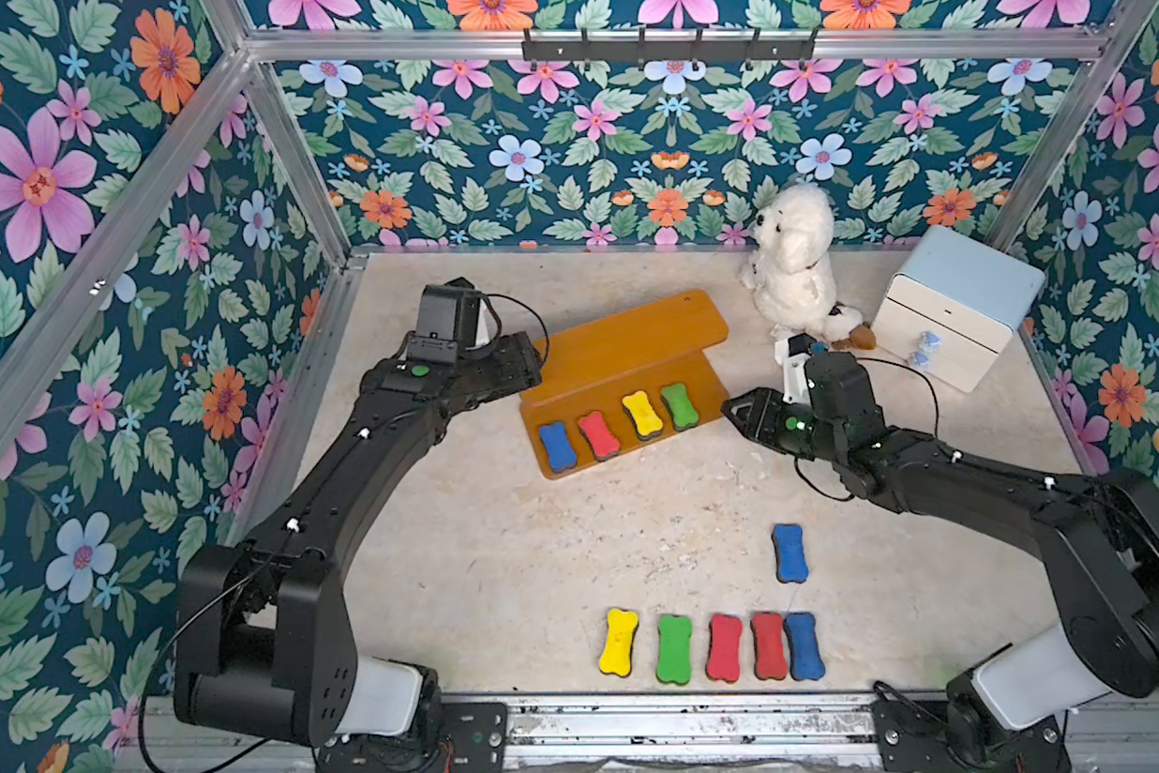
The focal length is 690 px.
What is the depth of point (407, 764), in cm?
69.0
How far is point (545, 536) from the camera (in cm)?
90.7
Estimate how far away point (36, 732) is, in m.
0.66
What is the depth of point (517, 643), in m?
0.82
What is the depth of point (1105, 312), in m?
0.99
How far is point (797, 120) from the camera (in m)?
1.08
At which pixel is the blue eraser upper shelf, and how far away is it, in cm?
(806, 660), 78.8 cm
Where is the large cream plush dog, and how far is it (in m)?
(791, 267), 0.990 m
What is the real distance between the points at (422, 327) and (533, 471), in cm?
36.6
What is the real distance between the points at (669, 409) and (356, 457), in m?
0.54
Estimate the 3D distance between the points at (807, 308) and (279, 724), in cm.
84.9
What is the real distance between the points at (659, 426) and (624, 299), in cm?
25.8
